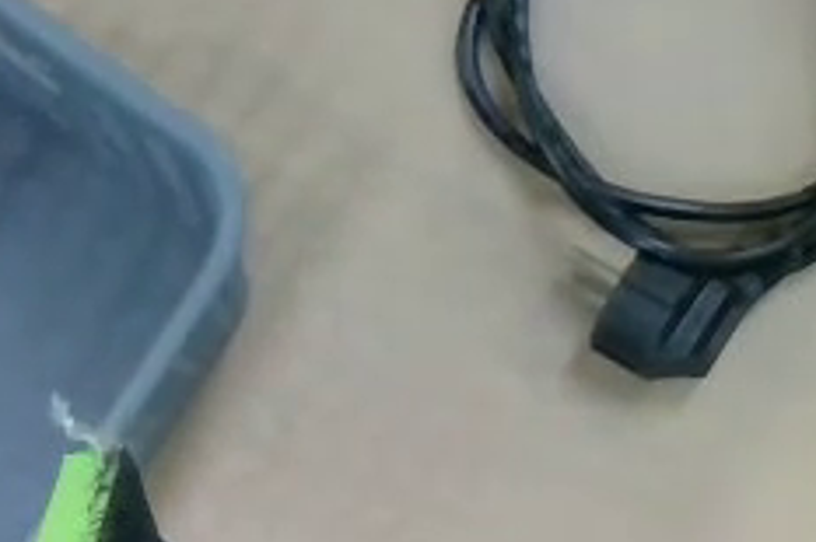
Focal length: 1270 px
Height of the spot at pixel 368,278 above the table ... 0 millimeters
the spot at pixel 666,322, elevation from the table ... 32 millimeters
